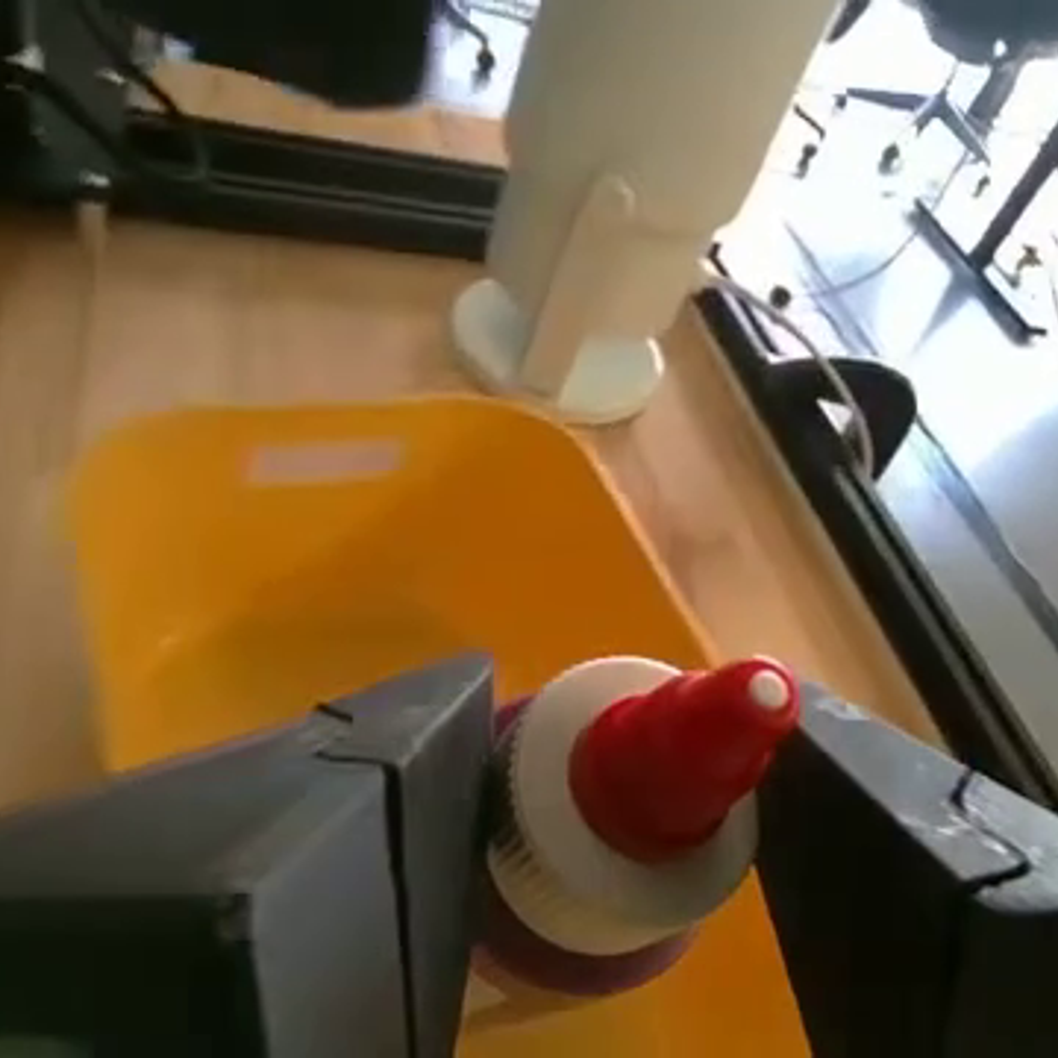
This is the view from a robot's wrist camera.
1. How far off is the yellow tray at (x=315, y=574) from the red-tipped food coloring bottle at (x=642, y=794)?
Around 230 millimeters.
